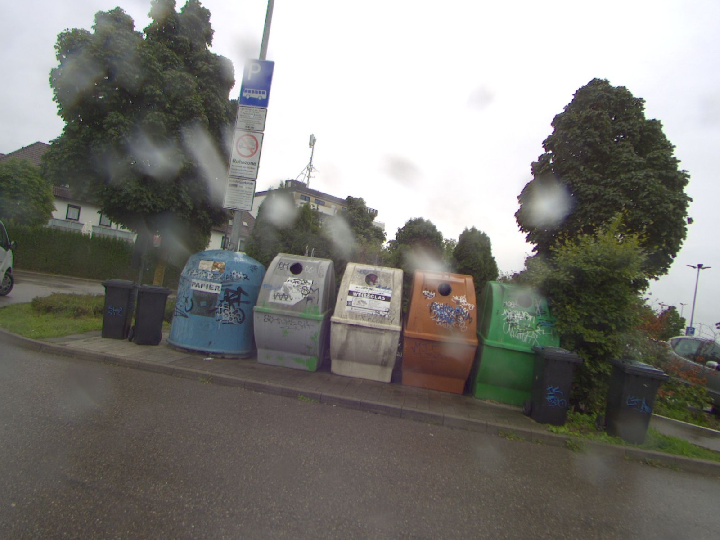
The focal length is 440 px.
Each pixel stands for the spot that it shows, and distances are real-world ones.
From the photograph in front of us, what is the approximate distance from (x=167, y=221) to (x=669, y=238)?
10.8 m

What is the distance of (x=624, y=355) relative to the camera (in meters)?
5.98

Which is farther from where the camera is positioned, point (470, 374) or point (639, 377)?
point (470, 374)

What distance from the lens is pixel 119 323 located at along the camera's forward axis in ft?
23.0

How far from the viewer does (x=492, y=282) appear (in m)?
6.74

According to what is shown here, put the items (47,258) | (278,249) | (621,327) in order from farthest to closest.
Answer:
(47,258)
(278,249)
(621,327)

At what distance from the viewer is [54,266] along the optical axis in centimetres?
2914

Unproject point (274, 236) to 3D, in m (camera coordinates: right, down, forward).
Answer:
(-1.66, -0.62, 8.61)

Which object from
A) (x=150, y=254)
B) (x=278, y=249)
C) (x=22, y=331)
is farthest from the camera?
(x=150, y=254)

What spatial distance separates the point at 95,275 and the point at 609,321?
105 ft

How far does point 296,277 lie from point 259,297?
94cm

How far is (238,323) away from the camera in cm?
682

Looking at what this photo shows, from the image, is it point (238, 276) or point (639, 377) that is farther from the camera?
point (238, 276)

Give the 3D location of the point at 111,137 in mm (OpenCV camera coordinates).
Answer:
(-5085, -2601, 9109)

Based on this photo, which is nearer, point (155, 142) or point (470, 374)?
point (470, 374)

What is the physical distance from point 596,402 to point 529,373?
0.97 m

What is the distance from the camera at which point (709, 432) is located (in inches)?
288

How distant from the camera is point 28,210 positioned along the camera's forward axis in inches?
1250

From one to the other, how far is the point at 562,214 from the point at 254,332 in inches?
285

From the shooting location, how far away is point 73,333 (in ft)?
23.3

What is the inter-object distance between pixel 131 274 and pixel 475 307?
3020 cm

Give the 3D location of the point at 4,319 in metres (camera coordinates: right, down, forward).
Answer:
(-6.20, 0.83, 7.67)

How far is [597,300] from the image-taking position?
19.8 feet
